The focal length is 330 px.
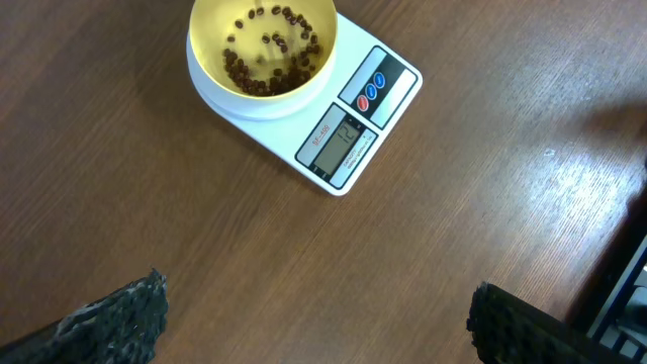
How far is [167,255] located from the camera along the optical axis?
0.33 meters

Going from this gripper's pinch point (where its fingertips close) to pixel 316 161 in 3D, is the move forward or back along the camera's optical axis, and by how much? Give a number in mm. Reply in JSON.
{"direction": "forward", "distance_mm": 221}

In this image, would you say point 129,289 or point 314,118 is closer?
point 129,289

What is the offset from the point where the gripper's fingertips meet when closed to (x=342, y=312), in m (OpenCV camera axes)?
(0.019, 0.094, 0.227)

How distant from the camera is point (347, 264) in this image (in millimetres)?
327

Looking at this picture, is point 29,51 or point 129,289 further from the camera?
point 29,51

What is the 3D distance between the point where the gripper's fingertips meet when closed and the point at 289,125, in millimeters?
239

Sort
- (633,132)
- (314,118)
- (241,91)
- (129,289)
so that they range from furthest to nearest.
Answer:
(633,132)
(314,118)
(241,91)
(129,289)

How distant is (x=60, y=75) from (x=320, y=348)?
1.286 ft

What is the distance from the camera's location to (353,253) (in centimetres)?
32.8

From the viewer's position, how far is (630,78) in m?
0.35

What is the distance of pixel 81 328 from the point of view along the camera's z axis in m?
0.06

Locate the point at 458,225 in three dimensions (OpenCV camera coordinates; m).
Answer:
(0.136, 0.044, 0.331)

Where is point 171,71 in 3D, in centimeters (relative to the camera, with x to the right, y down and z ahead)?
(-16.2, -11.8, 34.6)

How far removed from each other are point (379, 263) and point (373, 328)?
63mm

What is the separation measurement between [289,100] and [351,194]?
115 millimetres

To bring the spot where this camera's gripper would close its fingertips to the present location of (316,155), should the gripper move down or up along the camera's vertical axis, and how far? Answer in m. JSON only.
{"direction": "up", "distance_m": 0.060}

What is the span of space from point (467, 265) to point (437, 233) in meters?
0.04

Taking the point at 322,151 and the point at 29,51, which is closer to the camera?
the point at 322,151

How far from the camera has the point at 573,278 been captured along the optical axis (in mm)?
327

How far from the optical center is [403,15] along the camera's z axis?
353 mm

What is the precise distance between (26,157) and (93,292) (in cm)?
15.7

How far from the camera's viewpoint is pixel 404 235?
33.0 cm

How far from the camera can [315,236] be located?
32.9 centimetres

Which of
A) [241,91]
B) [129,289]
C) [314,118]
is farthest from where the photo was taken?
[314,118]

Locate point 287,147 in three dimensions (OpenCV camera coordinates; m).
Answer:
(-0.035, -0.034, 0.314)

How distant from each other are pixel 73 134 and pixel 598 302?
55.3 cm
